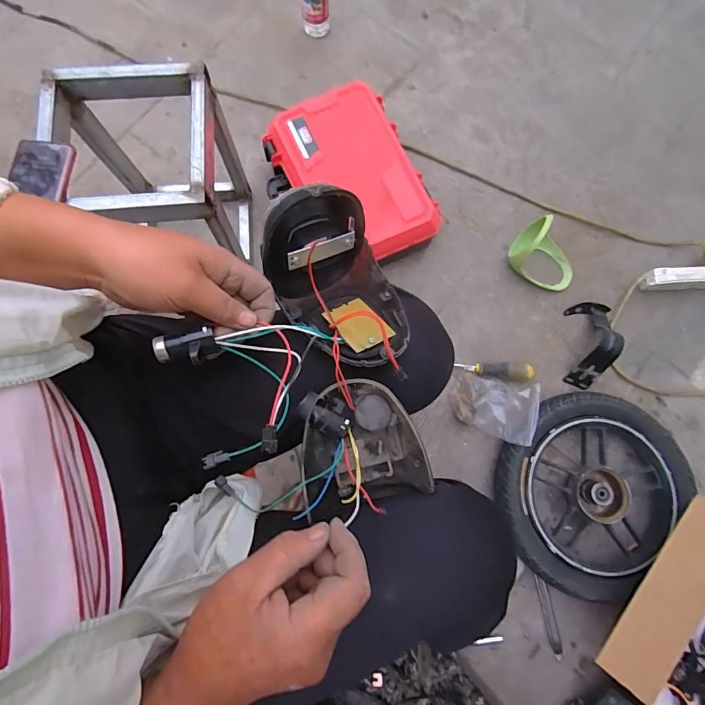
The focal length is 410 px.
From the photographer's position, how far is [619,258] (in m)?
0.92

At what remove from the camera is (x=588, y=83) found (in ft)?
3.25

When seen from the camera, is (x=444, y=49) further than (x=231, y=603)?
Yes

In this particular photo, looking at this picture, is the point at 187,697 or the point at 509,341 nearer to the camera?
the point at 187,697

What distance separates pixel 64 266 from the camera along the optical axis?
27.9 cm

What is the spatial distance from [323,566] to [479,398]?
0.59m

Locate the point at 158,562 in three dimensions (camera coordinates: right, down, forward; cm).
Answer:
(-13.7, 14.8, 28.9)

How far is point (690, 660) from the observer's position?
719 mm

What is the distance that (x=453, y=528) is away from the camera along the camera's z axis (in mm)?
340

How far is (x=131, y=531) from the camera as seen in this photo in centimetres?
28.8

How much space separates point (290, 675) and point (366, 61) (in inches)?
46.39

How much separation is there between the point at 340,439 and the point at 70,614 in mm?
203

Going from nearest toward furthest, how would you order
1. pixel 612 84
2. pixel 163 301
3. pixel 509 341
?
1. pixel 163 301
2. pixel 509 341
3. pixel 612 84

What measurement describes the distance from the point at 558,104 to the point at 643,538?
0.96 m

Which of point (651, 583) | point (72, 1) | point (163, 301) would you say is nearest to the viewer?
point (163, 301)

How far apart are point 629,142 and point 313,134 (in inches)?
29.68

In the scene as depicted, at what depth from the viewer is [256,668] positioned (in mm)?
221

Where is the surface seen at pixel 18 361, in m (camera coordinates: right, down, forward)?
(-0.161, 0.004, 0.199)

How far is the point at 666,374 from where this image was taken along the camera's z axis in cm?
85.7

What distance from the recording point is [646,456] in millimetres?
770

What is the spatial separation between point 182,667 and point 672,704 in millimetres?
923

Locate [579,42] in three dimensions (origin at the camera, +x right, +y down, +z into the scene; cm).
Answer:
(57.0, -77.8, 103.2)

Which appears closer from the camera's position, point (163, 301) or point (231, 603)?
point (231, 603)
